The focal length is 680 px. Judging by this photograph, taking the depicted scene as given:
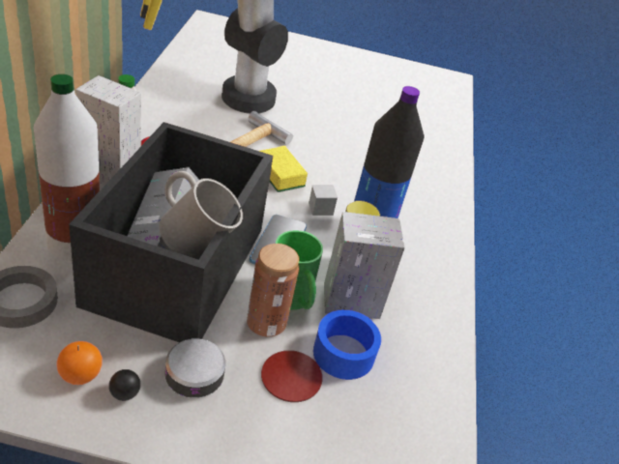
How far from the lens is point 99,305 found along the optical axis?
3.391 feet

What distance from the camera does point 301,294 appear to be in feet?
3.614

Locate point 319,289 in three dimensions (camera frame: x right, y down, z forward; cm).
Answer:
(1.7, 9.8, 116.8)

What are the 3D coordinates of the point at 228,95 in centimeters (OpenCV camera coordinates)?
(-18.2, -30.8, 153.8)

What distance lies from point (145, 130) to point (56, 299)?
19.92 inches

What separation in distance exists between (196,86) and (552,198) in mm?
1814

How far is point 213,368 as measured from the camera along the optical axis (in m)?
0.966

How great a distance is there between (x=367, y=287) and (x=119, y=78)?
619mm

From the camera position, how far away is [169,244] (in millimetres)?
1005

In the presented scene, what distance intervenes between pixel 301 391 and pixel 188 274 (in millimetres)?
242

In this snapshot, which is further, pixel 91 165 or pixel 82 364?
pixel 91 165

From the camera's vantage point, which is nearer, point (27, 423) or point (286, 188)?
point (27, 423)

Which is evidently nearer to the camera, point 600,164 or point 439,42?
point 600,164

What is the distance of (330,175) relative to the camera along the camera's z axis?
1.424 m

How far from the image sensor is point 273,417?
96.3cm

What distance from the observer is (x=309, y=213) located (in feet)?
4.327

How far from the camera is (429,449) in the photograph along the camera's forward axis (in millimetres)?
965
